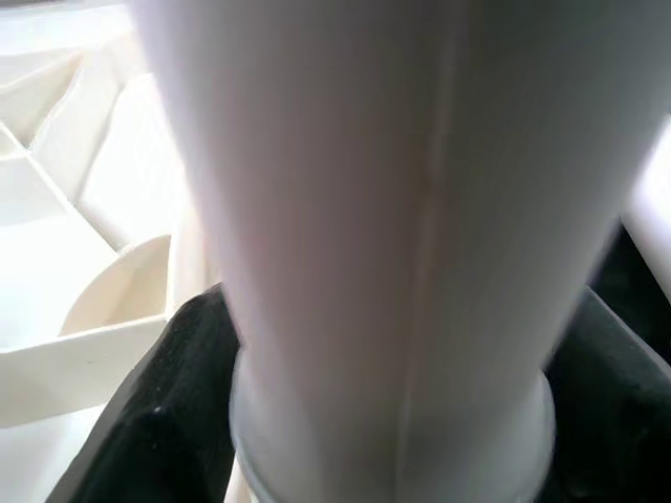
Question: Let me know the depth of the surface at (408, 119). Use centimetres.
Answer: 5 cm.

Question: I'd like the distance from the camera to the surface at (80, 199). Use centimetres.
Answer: 17 cm.

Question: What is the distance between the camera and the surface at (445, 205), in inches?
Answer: 2 in.

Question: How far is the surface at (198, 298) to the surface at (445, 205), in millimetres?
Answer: 47 mm.

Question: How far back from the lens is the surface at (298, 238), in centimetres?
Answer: 6 cm.

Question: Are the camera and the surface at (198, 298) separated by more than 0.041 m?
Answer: Yep.

